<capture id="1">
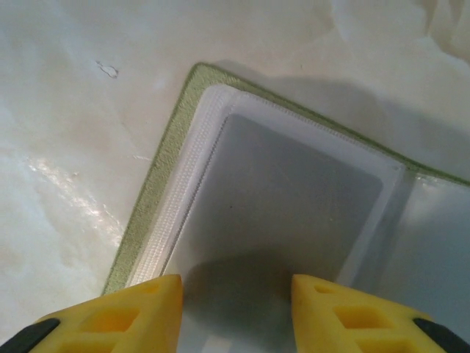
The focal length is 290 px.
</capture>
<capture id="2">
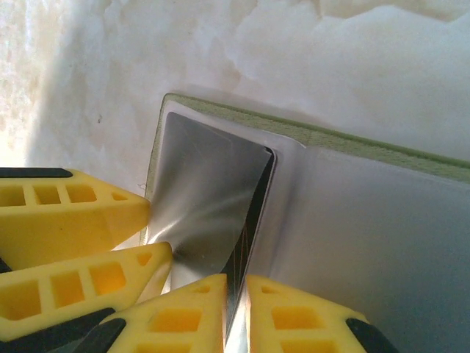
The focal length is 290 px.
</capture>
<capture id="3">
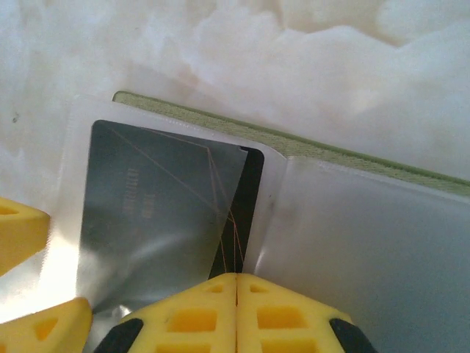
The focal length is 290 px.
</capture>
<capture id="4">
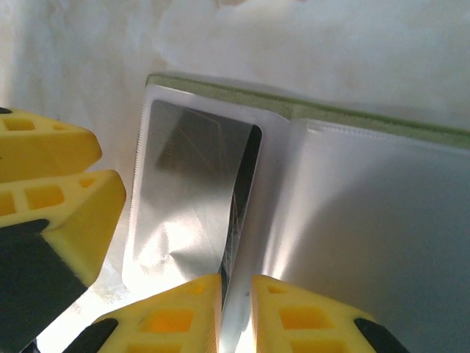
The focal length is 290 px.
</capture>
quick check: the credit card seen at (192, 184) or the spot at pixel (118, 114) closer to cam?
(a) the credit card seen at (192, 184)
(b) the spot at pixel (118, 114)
(a)
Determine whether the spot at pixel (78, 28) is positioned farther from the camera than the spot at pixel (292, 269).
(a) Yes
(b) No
(a)
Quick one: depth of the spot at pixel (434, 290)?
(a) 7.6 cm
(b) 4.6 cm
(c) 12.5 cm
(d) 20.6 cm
(a)
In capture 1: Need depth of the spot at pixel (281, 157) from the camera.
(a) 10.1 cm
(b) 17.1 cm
(a)
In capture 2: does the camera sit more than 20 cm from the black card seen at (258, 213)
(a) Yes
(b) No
(b)
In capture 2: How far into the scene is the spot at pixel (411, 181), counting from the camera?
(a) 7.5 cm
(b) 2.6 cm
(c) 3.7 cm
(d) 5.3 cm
(a)
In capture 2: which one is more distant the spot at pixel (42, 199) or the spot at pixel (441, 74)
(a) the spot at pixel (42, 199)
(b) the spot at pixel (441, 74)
(a)
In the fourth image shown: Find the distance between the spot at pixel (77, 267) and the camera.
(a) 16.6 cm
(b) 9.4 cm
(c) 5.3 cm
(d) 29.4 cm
(b)
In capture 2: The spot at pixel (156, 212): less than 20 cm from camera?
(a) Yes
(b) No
(a)
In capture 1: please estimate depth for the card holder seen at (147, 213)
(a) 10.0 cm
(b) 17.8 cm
(a)
